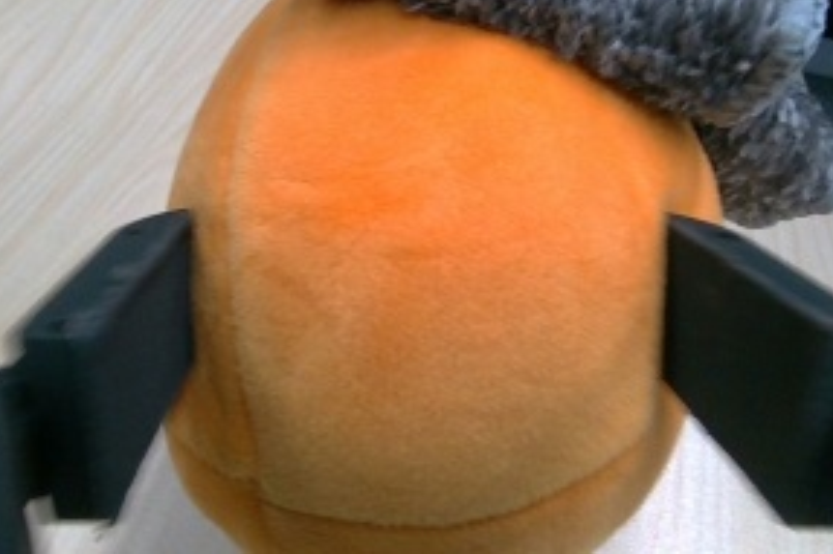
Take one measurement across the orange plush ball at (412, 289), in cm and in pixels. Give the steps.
Actual size ≈ 6.4 cm
Opposite edges: (194, 250), (660, 334)
Size in pixels = sqrt((660 - 194)^2 + (334 - 250)^2) = 474 px
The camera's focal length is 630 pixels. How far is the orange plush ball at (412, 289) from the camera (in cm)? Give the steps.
Distance from the camera = focal length * actual size / size in pixels = 630 * 6.4 / 474 = 8.5 cm
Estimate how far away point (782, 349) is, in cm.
6.8
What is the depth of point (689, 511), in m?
0.156
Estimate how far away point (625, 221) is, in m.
0.083
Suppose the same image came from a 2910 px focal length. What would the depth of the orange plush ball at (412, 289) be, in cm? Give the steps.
Distance from the camera = focal length * actual size / size in pixels = 2910 * 6.4 / 474 = 39.3 cm
